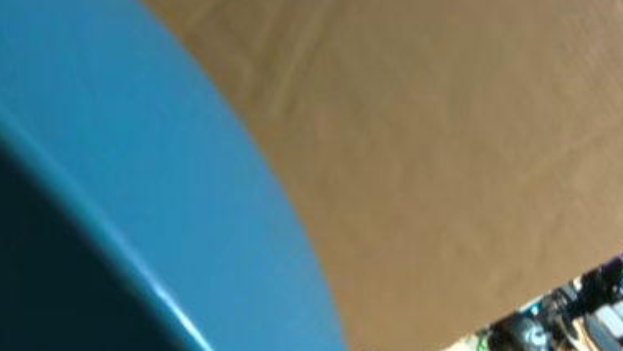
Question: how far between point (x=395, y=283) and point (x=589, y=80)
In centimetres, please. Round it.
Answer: about 26cm

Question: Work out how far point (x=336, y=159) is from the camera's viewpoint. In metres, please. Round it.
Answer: about 0.49m

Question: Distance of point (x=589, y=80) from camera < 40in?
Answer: yes

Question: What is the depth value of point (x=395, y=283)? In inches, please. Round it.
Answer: about 21in

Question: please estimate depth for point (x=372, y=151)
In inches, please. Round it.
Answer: about 19in

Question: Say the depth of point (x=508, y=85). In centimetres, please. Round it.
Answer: about 44cm

